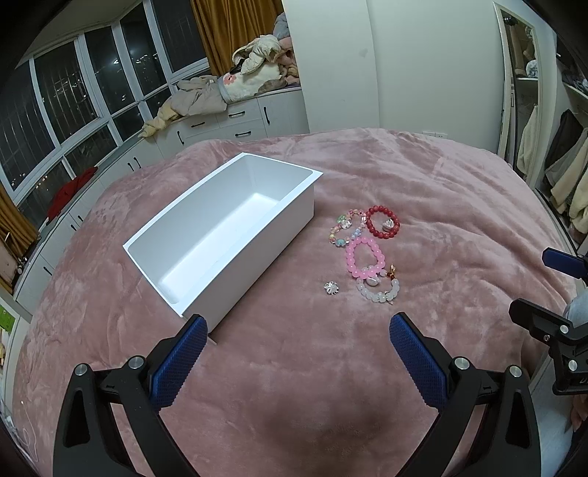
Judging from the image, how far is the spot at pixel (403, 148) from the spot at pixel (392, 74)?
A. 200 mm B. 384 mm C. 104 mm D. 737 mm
D.
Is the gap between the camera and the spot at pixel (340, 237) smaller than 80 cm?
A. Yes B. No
A.
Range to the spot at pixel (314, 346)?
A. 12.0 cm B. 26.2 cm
B.
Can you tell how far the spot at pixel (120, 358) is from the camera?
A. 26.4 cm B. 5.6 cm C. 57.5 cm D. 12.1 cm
A.
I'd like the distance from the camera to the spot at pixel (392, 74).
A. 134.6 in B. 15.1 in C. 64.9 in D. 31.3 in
D.
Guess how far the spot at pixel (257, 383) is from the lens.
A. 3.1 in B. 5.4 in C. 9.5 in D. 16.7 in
C.
